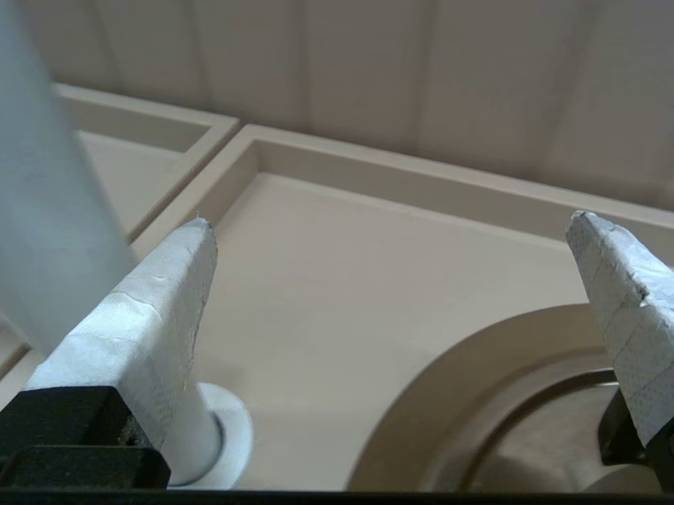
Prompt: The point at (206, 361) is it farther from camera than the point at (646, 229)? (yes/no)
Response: no

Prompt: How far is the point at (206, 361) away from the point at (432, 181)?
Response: 161 millimeters

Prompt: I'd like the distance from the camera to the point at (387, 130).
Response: 300 millimeters

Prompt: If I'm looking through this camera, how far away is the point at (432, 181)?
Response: 272 millimeters

